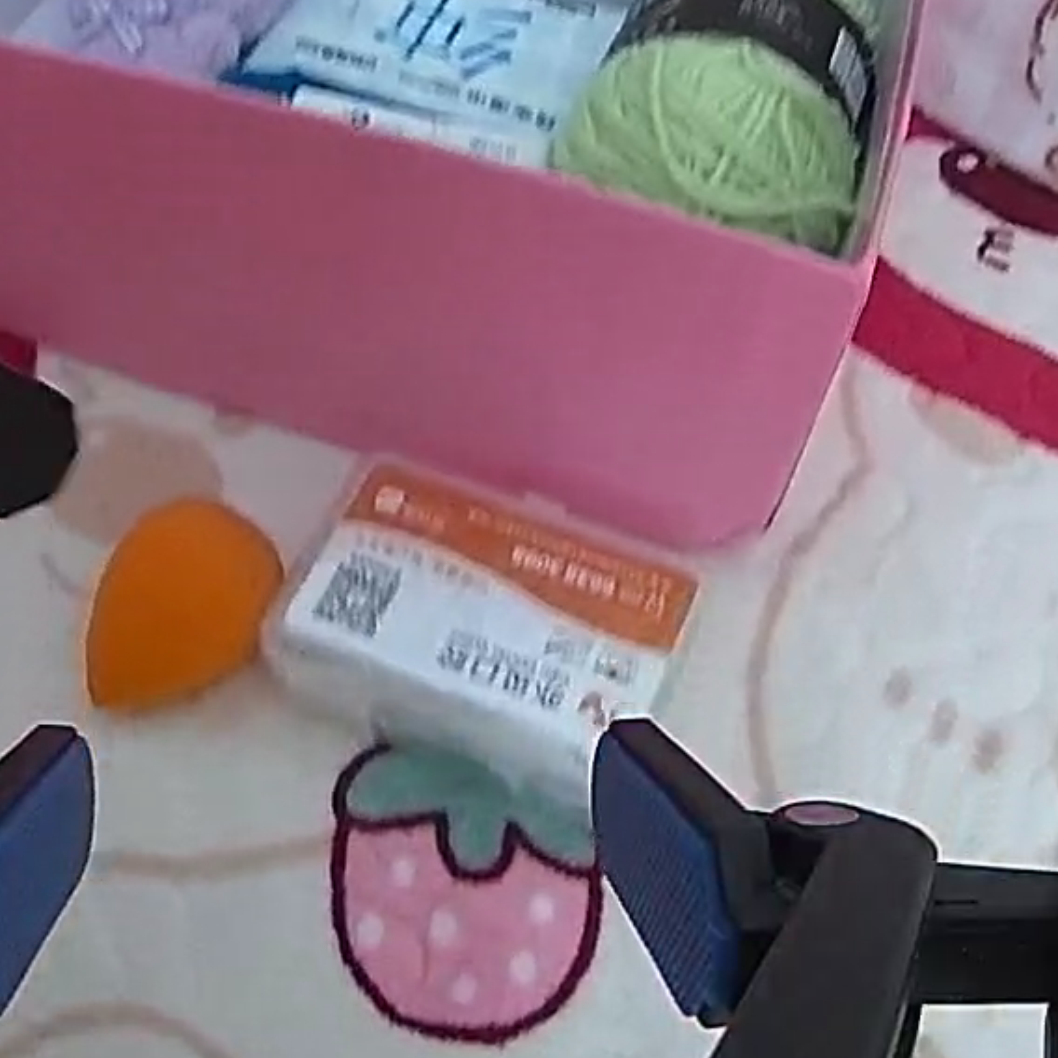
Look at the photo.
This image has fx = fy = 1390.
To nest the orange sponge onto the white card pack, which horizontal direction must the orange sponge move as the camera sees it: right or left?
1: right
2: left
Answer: 1: right
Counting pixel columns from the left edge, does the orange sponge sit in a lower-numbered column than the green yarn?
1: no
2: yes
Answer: 2: yes
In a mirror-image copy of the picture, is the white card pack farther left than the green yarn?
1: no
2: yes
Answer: 1: no
